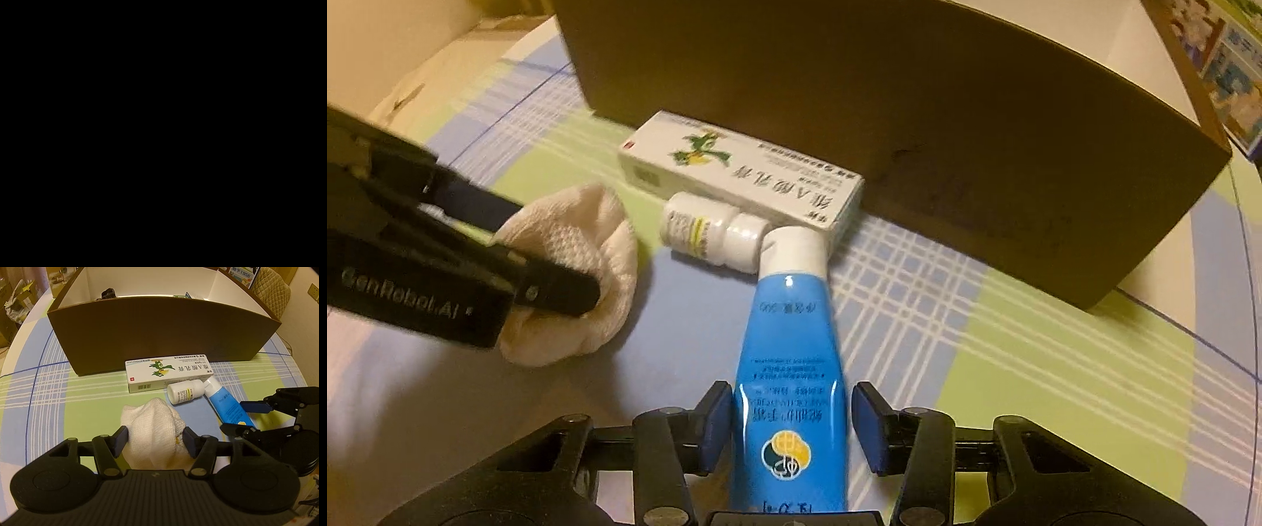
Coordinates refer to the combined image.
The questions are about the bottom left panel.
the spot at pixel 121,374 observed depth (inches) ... 9
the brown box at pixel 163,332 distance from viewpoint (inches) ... 7
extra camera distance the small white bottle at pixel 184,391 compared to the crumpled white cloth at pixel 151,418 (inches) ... 2
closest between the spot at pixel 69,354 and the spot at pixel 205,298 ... spot at pixel 69,354
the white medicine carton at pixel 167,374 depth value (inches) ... 8
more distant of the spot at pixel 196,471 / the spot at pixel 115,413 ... spot at pixel 115,413
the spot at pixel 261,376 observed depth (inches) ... 10
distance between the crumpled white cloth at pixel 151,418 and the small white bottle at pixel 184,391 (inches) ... 3
